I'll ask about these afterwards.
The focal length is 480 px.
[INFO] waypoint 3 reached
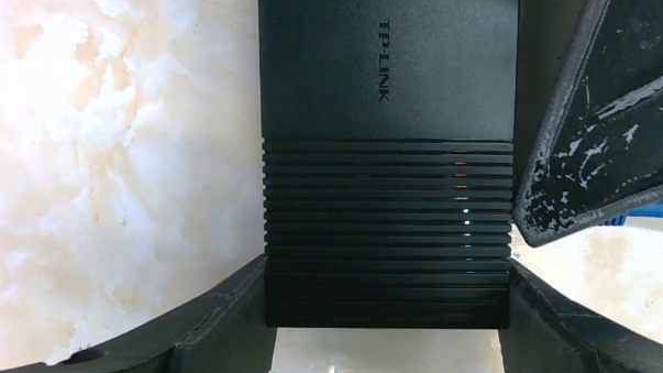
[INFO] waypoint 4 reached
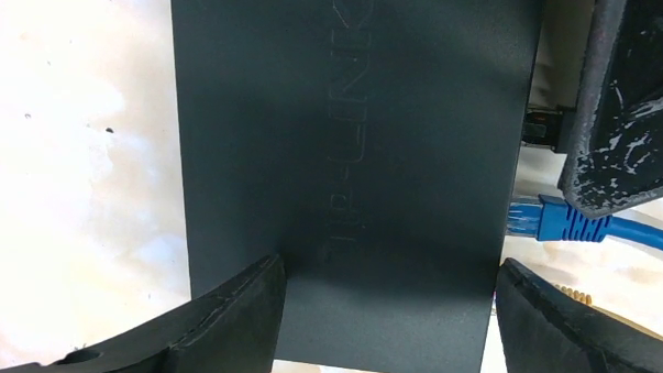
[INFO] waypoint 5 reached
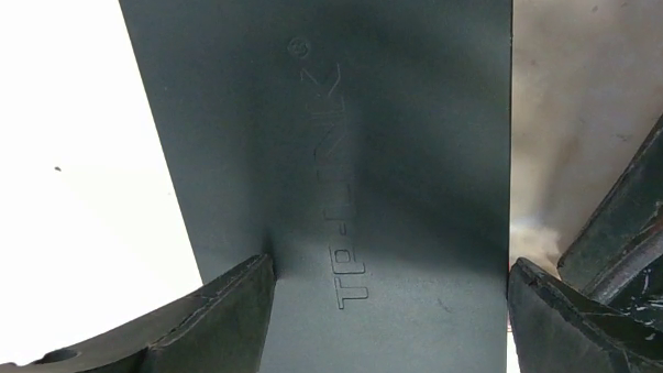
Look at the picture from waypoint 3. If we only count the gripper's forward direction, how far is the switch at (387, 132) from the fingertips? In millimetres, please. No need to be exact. 11
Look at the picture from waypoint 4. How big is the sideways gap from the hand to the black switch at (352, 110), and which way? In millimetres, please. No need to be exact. left by 9
